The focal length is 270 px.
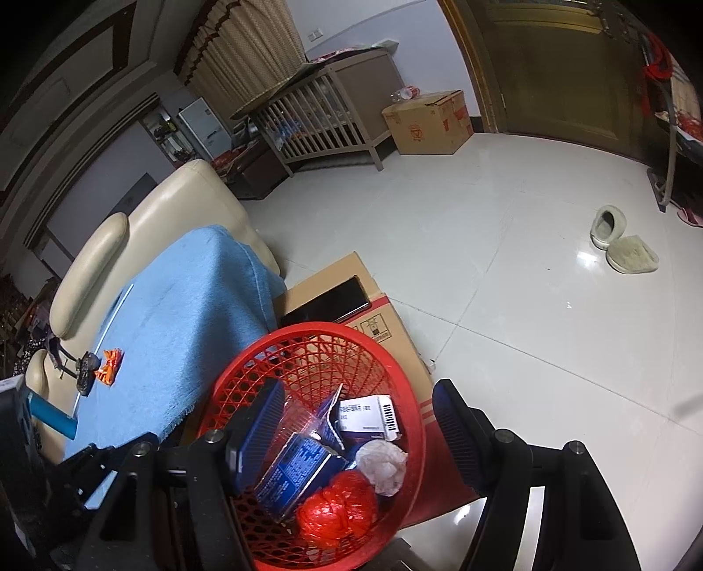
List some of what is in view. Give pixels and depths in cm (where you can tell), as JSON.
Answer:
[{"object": "crumpled white tissue", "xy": [381, 464], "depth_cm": 20.1}, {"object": "red mesh basket", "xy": [411, 422]}, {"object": "cardboard box", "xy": [396, 334], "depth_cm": 38.2}, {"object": "big cardboard carton", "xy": [429, 123], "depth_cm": 138.6}, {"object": "cream sofa", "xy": [193, 198], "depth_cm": 78.5}, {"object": "balled-up red plastic bag", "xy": [336, 510], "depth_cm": 17.6}]

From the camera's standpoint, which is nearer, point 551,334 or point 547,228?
point 551,334

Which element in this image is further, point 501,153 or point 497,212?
point 501,153

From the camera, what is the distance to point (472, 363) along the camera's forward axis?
72.8 centimetres

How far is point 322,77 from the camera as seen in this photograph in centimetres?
122.8

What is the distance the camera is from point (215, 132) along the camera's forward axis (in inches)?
129.55

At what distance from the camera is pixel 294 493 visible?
0.660 feet

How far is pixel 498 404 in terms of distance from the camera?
24.53 inches

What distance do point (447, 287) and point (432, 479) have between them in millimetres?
784

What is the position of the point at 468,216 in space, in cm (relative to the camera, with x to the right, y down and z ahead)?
(51.6, -41.8, 109.5)

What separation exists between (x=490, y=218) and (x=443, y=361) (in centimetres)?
69.4

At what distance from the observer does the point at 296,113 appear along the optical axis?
166.1cm

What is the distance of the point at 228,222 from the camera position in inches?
36.70

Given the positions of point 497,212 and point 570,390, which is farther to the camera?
point 497,212

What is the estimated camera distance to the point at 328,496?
0.19m

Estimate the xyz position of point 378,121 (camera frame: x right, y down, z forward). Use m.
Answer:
(0.167, -1.297, 1.542)

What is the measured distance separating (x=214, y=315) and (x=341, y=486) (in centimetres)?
24.6

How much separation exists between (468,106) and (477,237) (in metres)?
1.31
